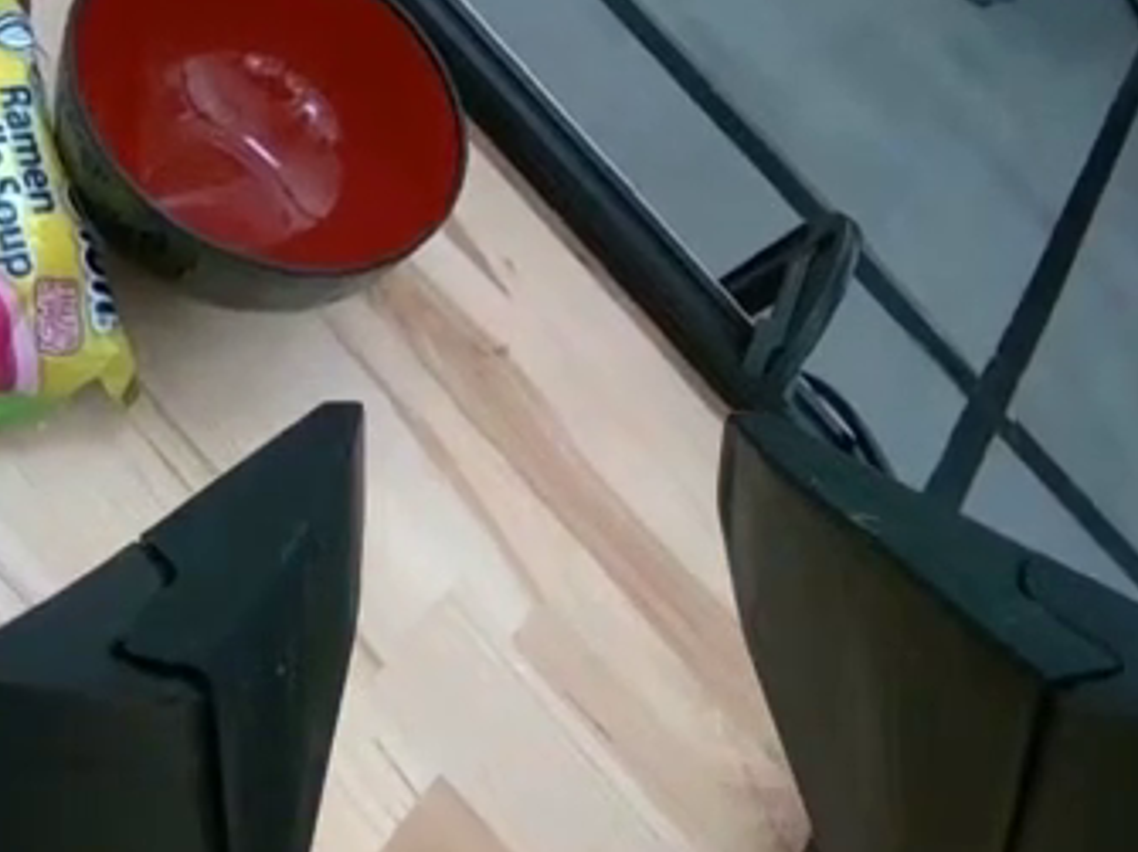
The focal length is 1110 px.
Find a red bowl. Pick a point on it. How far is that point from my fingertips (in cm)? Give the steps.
Where the fingertips would meet: pixel (552, 455), depth ≈ 10.9 cm
Red bowl: pixel (259, 106), depth ≈ 33.1 cm
Forward = object depth - fingertip depth = 33.1 - 10.9 = 22.2 cm
Right of the fingertips ≈ -6.6 cm
Down from the fingertips ≈ -6.6 cm
Total distance = sqrt(forward^2 + right^2 + down^2) = sqrt(22.2^2 + (-6.6)^2 + (-6.6)^2) = 24.1 cm
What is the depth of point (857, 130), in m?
2.260
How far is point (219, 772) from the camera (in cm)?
6.1
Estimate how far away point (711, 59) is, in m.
2.126
